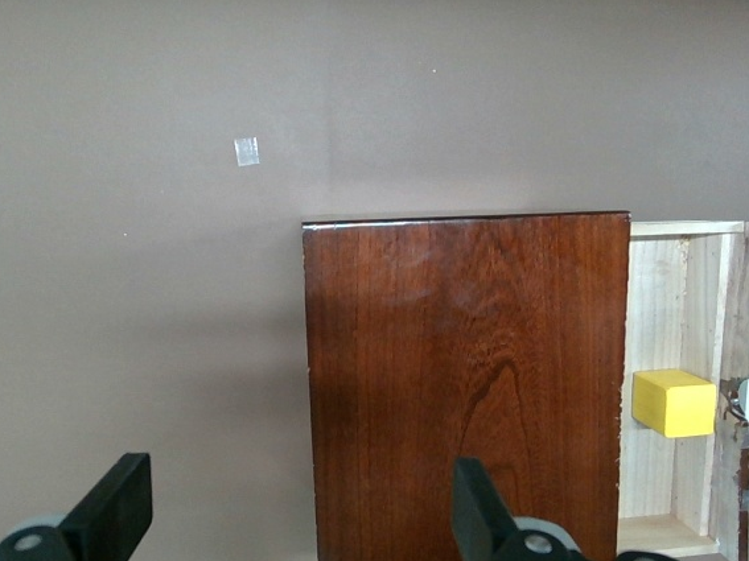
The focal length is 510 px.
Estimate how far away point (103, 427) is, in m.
0.602
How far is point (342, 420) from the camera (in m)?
0.399
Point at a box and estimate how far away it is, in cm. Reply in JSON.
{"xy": [463, 388], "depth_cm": 40.3}
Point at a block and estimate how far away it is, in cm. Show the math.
Pixel: (674, 401)
Opposite edges: (675, 368), (675, 438)
Span in the image = 438 − 368 = 70 px
Actual span ≈ 6.9 cm
Depth = focal length × actual span / span in the image = 510 × 6.9 / 70 = 50.3 cm
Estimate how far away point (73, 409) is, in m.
0.598
